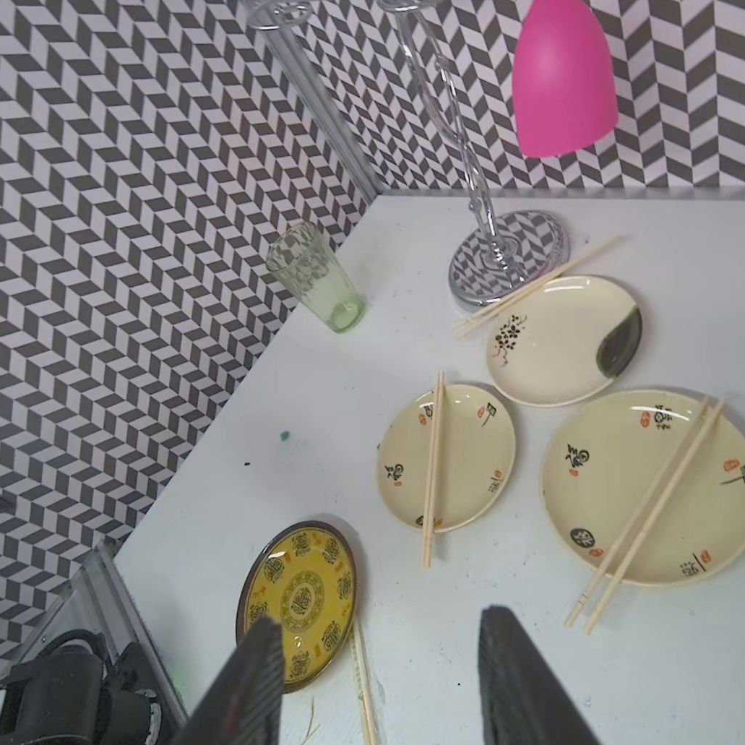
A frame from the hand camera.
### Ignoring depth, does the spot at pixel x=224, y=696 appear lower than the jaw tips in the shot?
Yes.

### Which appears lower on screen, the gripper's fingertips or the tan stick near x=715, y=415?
The gripper's fingertips.

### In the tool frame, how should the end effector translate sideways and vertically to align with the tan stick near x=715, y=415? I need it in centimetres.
27.7cm right, then 11.3cm down.

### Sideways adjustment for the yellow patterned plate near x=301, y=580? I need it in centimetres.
5.4cm left.

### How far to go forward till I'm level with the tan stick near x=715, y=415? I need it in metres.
0.258m.

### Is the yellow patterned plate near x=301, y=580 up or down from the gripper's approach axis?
Down.

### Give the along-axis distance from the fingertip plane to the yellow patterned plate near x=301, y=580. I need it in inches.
11.3in.

